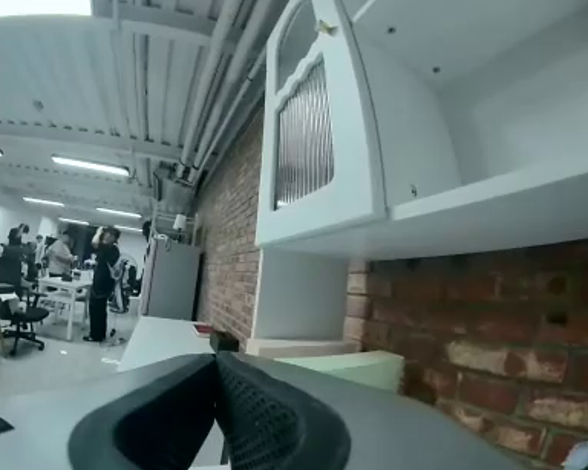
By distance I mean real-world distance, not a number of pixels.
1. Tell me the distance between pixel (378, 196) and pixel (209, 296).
2.00 metres
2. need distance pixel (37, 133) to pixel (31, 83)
1.00 metres
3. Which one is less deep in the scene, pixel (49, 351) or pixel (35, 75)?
Pixel (35, 75)
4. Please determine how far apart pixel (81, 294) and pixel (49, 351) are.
1.29 metres
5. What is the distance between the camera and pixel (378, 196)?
0.24 metres
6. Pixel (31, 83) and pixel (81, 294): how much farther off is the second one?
1.39 metres
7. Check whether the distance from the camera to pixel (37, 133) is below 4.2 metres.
Yes
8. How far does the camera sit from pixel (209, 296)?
1.96 metres
